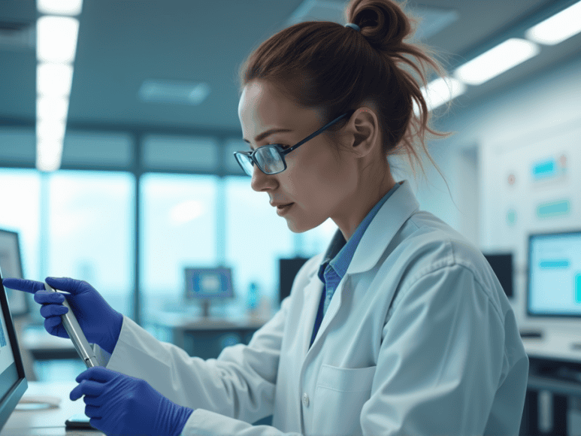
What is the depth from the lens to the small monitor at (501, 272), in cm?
370.3
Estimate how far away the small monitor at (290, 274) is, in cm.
373.8
